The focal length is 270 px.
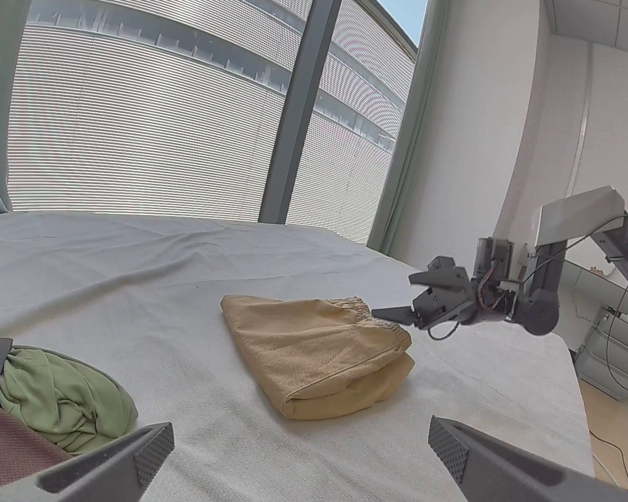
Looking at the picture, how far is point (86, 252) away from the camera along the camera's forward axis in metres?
0.50

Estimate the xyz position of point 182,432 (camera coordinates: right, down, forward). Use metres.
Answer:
(-0.123, 0.168, 0.204)

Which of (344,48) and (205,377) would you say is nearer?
(205,377)

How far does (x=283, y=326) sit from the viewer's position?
398 mm

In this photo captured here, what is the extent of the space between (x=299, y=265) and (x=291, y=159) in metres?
0.86

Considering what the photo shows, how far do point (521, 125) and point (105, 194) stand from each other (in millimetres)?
2528

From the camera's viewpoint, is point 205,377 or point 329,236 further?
point 329,236

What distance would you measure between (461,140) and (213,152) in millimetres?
1761

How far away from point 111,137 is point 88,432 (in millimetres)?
1141

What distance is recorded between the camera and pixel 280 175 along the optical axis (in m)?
1.52

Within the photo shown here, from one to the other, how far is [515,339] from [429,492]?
0.69 meters

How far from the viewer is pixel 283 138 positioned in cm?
149.6

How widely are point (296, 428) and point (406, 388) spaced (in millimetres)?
198

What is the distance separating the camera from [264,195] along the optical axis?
1584 mm

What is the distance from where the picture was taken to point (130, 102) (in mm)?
911

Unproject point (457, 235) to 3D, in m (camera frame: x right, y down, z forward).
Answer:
(1.070, -0.132, 1.940)

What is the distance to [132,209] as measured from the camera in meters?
1.05

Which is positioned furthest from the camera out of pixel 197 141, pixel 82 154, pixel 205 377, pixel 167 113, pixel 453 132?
pixel 453 132

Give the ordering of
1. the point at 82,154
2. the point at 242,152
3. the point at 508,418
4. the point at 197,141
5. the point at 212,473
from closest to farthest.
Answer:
the point at 212,473, the point at 508,418, the point at 82,154, the point at 197,141, the point at 242,152

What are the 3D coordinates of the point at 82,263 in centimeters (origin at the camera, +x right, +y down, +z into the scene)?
(-46.1, 1.2, 44.1)

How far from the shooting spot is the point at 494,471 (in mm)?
48

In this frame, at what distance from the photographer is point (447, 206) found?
1.99 m

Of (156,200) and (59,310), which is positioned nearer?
(59,310)
